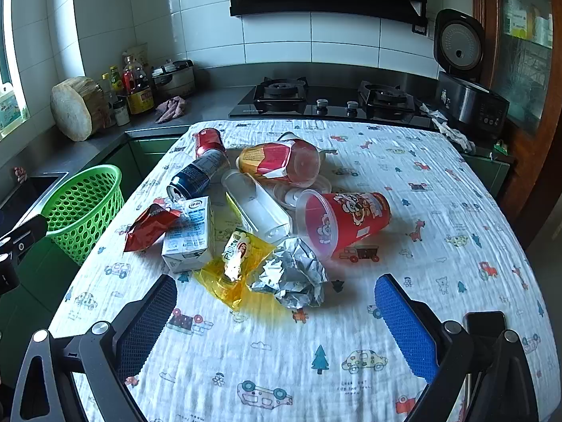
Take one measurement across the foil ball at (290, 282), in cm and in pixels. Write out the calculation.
Real span ≈ 7.2 cm
Edges: (280, 304), (309, 247)
Apparent span = √((309 − 280)² + (304 − 247)²) = 64 px
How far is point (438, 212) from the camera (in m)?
0.36
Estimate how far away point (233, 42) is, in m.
1.00
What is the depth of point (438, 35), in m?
0.65
